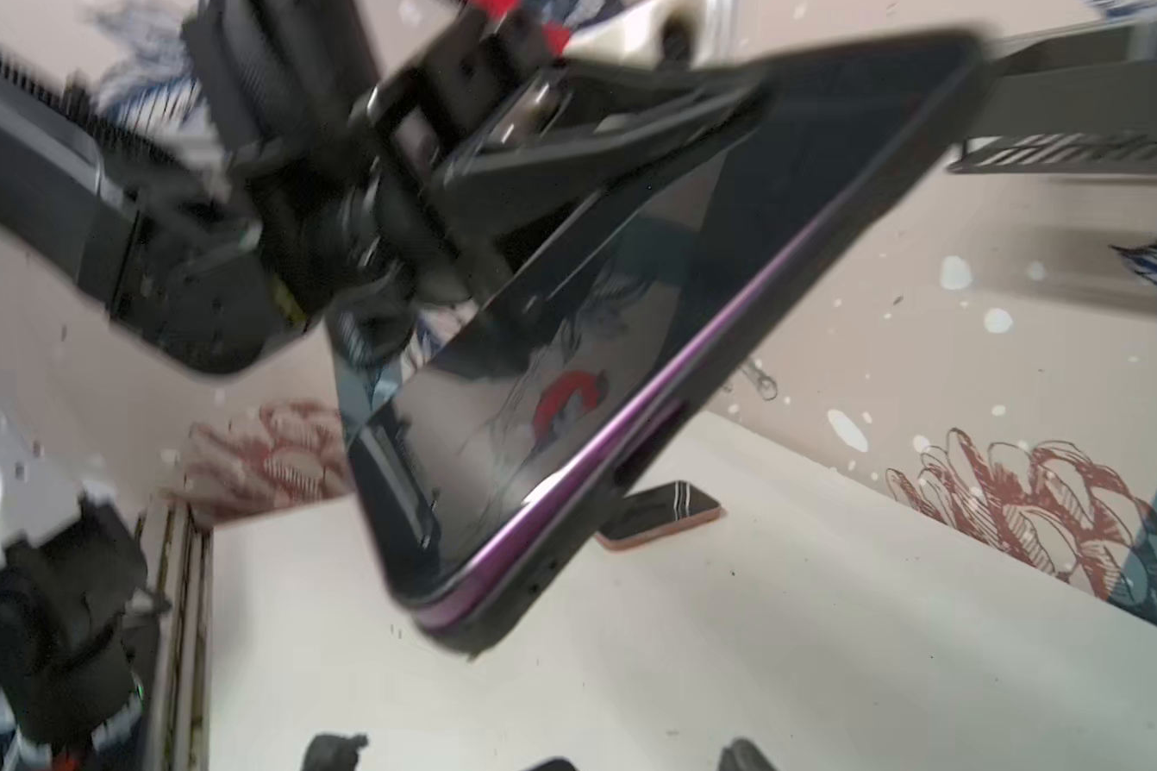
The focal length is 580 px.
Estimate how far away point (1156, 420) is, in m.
0.479
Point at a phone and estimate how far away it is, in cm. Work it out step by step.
Location: (521, 432)
Edge pixels: (387, 581), (879, 40)
Apparent span = √((879 − 387)² + (581 − 40)²) = 731 px
Physical span ≈ 14.5 cm
Distance = focal length × physical span ÷ apparent span = 580 × 14.5 ÷ 731 = 11.5 cm
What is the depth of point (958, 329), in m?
0.602
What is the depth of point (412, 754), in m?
0.387
